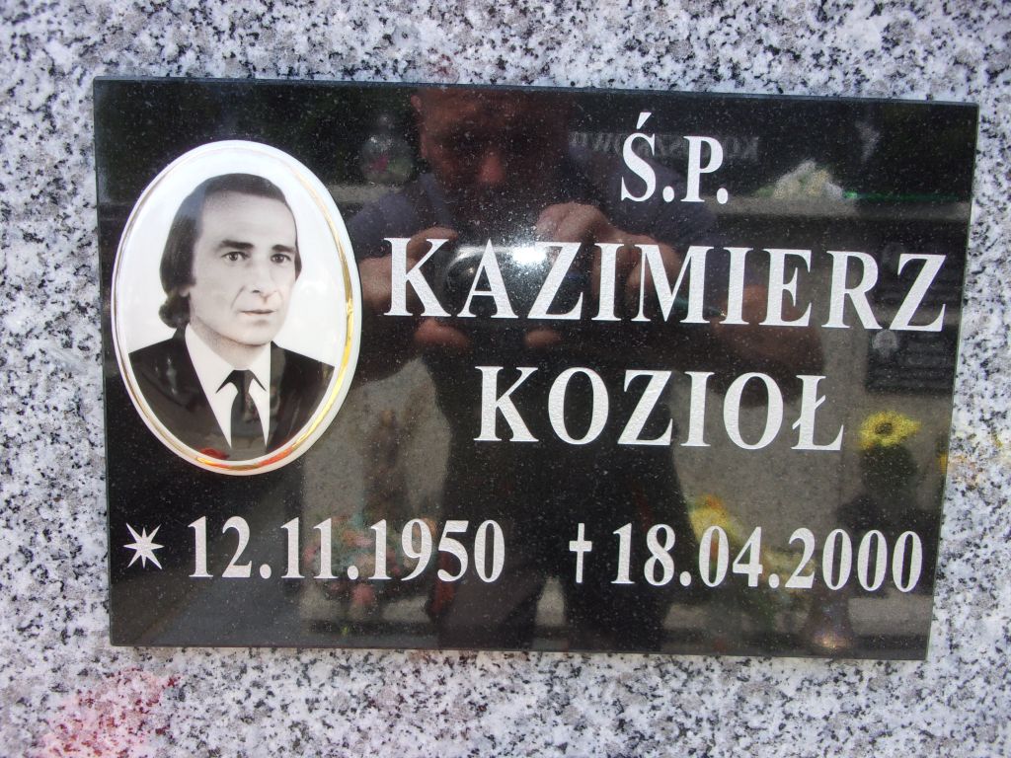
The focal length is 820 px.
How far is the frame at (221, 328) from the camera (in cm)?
28.2
